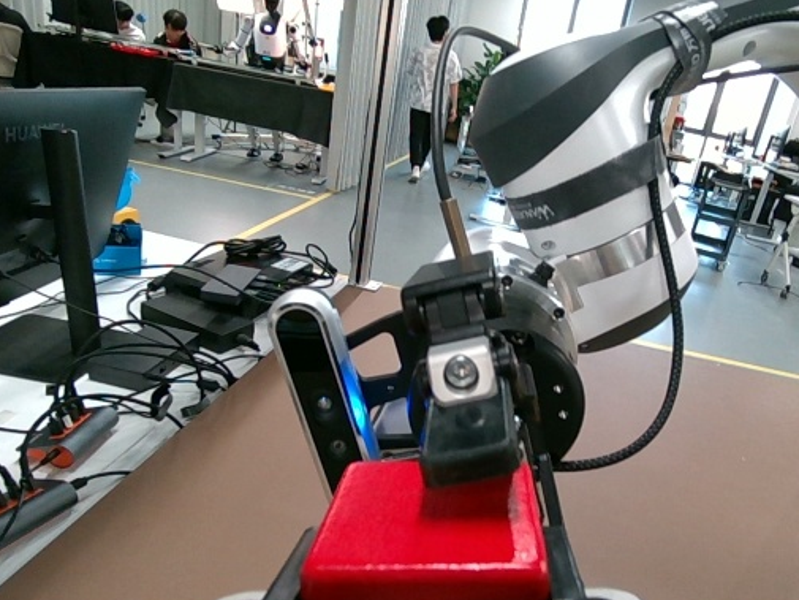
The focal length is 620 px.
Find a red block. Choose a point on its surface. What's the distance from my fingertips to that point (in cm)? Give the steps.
Where the fingertips would meet: at (436, 558), depth ≈ 16.4 cm
Red block: at (426, 584), depth ≈ 11.6 cm
Forward = object depth - fingertip depth = 11.6 - 16.4 = -4.8 cm
Right of the fingertips ≈ 0.1 cm
Down from the fingertips ≈ -1.3 cm
Total distance = √(forward² + right² + down²) = √((-4.8)² + 0.1² + (-1.3)²) = 5.0 cm
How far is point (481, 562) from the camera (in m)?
0.119
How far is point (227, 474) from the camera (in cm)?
76.4
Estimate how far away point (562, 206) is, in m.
0.360
